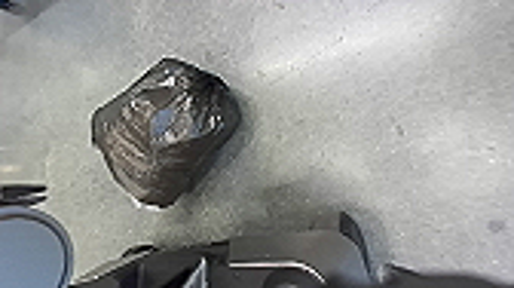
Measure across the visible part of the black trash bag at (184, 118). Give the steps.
Real span ≈ 31.9 cm
Edge pixels: (115, 171), (224, 88)
Apparent span = sqrt((224 - 115)^2 + (171 - 88)^2) = 137 px
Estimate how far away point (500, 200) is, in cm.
47.3
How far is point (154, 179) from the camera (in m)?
0.642
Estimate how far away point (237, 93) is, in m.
0.735
